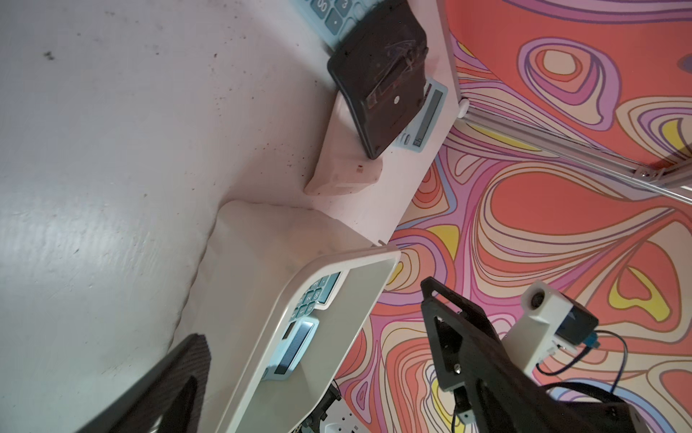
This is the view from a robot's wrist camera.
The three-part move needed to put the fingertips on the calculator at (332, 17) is 0.6 inches left, 5.5 inches up and 8.9 inches forward.
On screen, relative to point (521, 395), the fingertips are higher.
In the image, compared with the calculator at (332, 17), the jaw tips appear lower.
